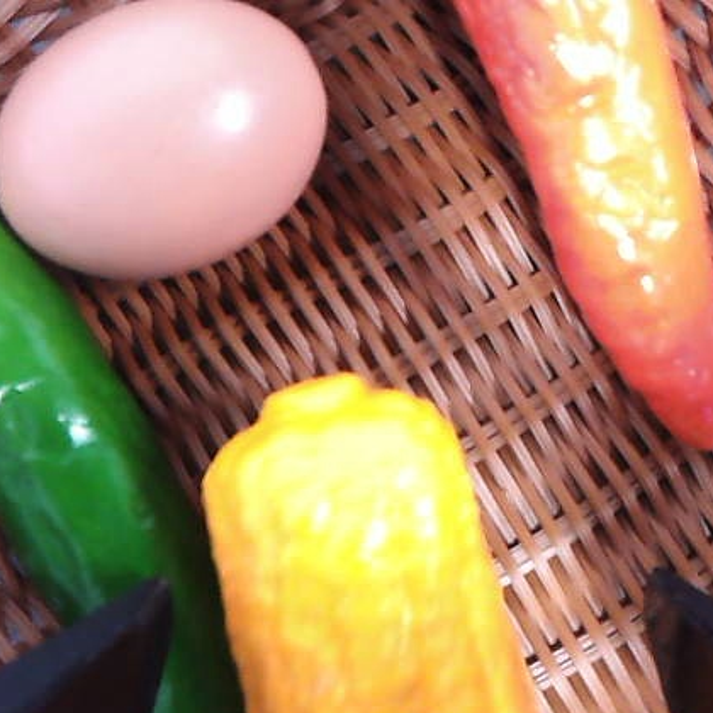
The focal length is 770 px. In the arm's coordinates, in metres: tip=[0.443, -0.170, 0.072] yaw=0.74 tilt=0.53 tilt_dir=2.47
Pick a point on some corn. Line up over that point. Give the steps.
Corn: at (374, 601)
Where the gripper would land: (417, 593)
Error right in the picture ≈ -0.005 m
Error up in the picture ≈ 0.000 m
Picture right, in the arm's axes = (cos(yaw), sin(yaw)) = (cos(0.74), sin(0.74)) = (0.738, 0.674)
Picture up, in the arm's axes = (-sin(yaw), cos(yaw)) = (-0.674, 0.738)
Move = error right * picture right + error up * picture up = -0.005 * (0.738, 0.674) + 0.000 * (-0.674, 0.738) = (-0.004, -0.003) m
Goal = tip + move = (0.443, -0.170) + (-0.004, -0.003) = (0.439, -0.173) m
Distance to move = sqrt((-0.004)^2 + (-0.003)^2) = 0.005 m
Lined up to begin with (within 0.02 m)? 0.005 < 0.02, so yes
